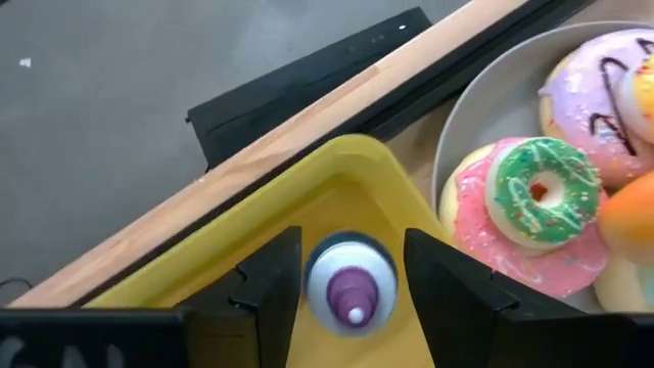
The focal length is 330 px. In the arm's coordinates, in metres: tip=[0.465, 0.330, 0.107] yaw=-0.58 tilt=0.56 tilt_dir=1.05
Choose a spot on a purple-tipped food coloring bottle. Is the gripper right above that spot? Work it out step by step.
Purple-tipped food coloring bottle: pixel (351, 284)
Going straight down, the gripper lands at: (360, 244)
Error right in the image ≈ -0.003 m
Error up in the image ≈ -0.012 m
Image right, in the arm's axes = (cos(yaw), sin(yaw)) = (cos(-0.58), sin(-0.58)) = (0.836, -0.548)
Image up, in the arm's axes = (-sin(yaw), cos(yaw)) = (0.548, 0.836)
Move = error right * image right + error up * image up = -0.003 * (0.836, -0.548) + (-0.012) * (0.548, 0.836) = (-0.009, -0.008) m
Goal = tip + move = (0.465, 0.330) + (-0.009, -0.008) = (0.456, 0.322) m
Length of the move = sqrt((-0.009)^2 + (-0.008)^2) = 0.012 m
Lined up (within 0.02 m)? 0.012 < 0.02, so yes
